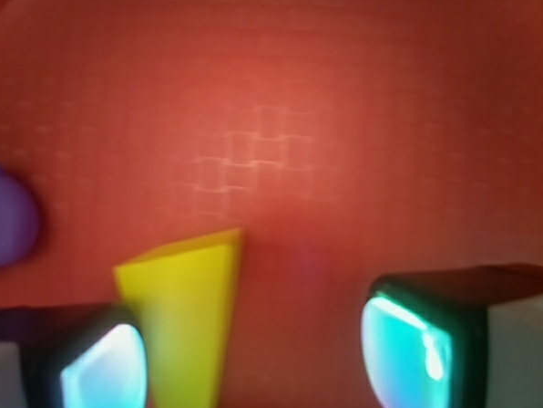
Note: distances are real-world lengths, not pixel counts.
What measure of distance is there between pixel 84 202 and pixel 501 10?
153 mm

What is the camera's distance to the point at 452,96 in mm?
94

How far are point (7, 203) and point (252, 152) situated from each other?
0.075 meters

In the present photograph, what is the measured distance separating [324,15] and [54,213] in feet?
0.352

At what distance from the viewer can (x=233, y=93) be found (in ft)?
0.305

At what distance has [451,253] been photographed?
94 mm

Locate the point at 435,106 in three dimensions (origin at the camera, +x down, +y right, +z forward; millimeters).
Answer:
(-30, 51, 94)

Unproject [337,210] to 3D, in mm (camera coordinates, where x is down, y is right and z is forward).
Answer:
(2, 20, 93)

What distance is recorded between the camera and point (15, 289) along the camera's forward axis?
0.092m

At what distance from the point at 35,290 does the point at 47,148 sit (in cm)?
4.8

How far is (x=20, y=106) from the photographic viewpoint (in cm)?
9.2

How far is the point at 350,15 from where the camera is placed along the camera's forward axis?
9.4 cm

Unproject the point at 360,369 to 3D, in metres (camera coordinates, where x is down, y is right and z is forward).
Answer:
(0.052, 0.028, 0.093)

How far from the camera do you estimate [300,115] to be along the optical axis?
93mm

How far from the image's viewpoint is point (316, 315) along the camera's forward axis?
0.093 meters

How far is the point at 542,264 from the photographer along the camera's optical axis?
0.310ft

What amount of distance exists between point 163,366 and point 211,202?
1.86 inches

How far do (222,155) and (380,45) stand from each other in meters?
0.060
